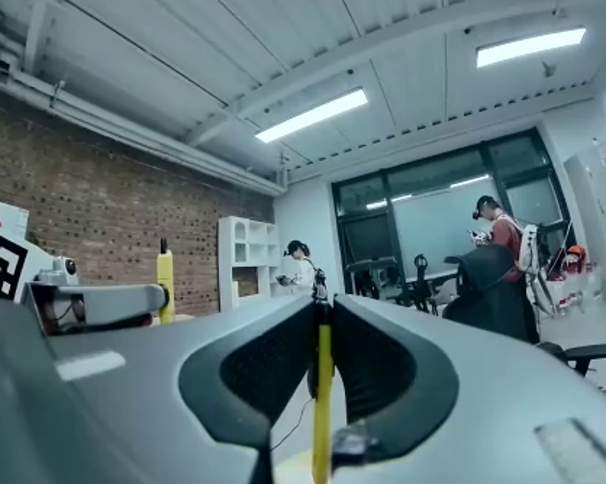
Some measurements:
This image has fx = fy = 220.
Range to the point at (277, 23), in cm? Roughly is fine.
Approximately 107 centimetres.
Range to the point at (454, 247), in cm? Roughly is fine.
Approximately 270 centimetres.
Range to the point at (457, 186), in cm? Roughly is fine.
Approximately 265 centimetres.
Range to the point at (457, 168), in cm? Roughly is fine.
Approximately 265 centimetres.
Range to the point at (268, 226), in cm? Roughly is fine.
Approximately 338 centimetres.
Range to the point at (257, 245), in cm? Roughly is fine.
Approximately 317 centimetres.
